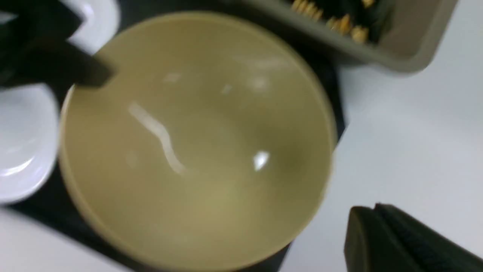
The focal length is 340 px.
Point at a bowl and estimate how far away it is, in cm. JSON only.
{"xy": [196, 139], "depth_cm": 36.1}
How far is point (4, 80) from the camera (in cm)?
19.0
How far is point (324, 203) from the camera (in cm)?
37.2
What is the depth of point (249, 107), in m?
0.345
